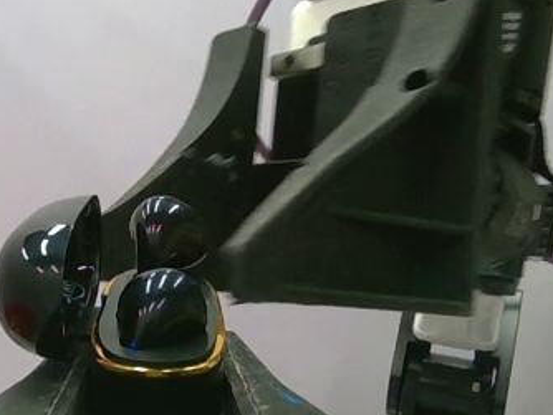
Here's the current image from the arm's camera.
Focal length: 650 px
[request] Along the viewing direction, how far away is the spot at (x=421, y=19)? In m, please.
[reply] I'd estimate 0.200 m.
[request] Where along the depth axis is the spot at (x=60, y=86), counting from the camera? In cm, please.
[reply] It's roughly 74.4 cm from the lens.
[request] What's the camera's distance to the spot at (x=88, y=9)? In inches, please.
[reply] 29.4 in or so.
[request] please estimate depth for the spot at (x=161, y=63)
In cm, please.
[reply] It's roughly 74.6 cm from the lens.
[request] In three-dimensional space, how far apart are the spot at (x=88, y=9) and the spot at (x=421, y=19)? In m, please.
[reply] About 0.629 m.
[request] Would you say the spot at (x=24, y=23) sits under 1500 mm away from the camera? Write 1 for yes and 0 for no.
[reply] 1
